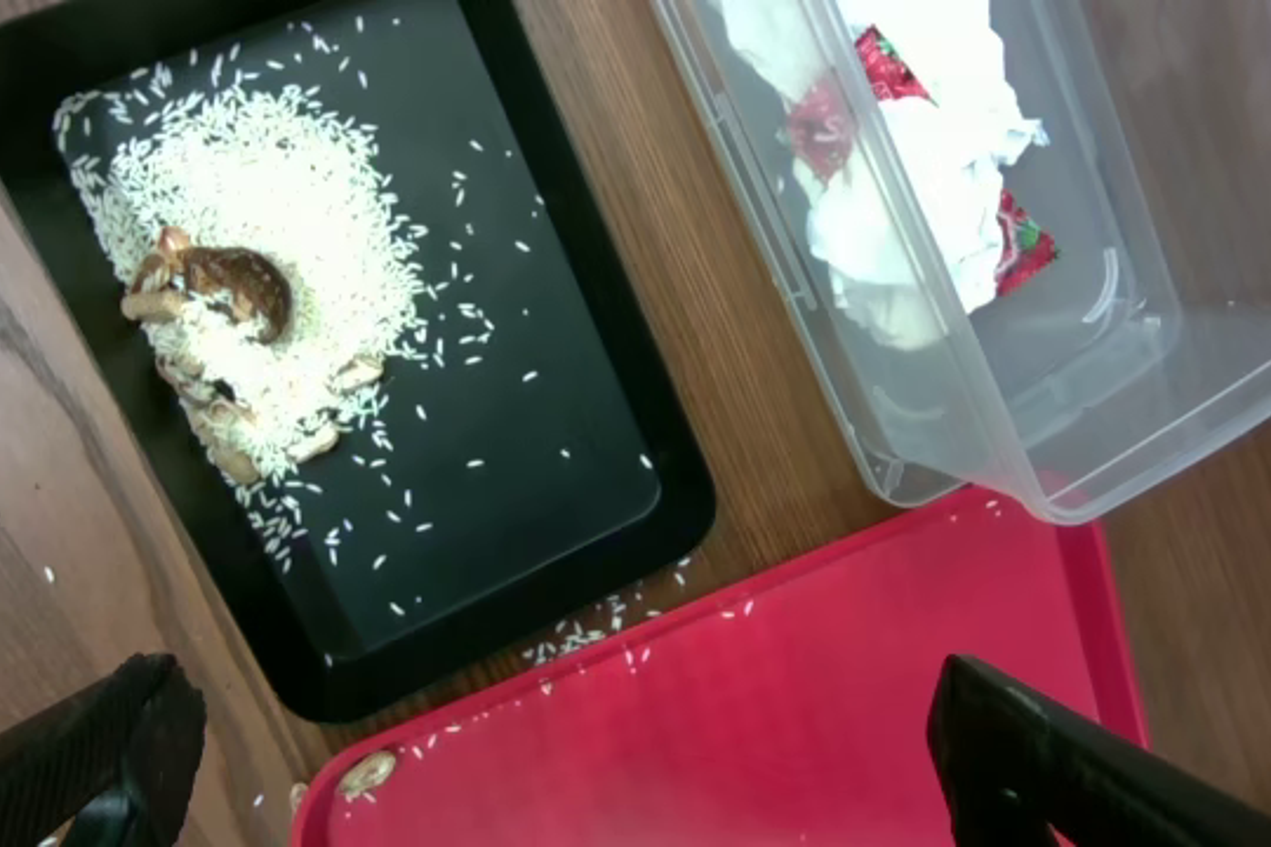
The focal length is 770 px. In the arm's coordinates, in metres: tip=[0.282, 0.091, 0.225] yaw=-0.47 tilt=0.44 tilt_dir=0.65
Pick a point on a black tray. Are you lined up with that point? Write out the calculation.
Black tray: at (556, 528)
Where the gripper would land: (451, 466)
Offset right in the image ≈ 0.047 m
Offset up in the image ≈ -0.028 m
Image right, in the arm's axes = (cos(yaw), sin(yaw)) = (cos(-0.47), sin(-0.47)) = (0.892, -0.453)
Image up, in the arm's axes = (-sin(yaw), cos(yaw)) = (0.453, 0.892)
Move = offset right × image right + offset up × image up = 0.047 × (0.892, -0.453) + (-0.028) × (0.453, 0.892) = (0.029, -0.046) m
Target = tip + move = (0.282, 0.091) + (0.029, -0.046) = (0.311, 0.045) m
Length of the move = √(0.029² + (-0.046)²) = 0.054 m
Lined up (within 0.02 m)? 0.054 ≥ 0.02, so no
